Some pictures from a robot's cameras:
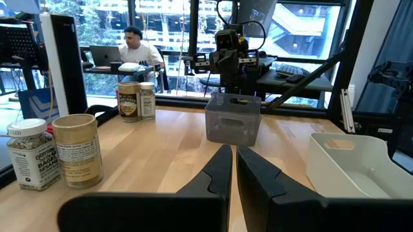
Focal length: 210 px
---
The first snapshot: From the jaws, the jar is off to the left as seen in the photo.
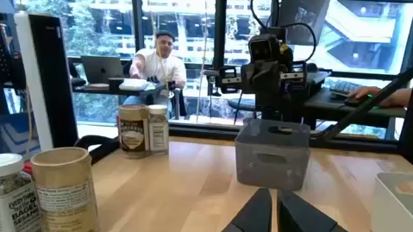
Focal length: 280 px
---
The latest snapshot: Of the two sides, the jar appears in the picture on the left.
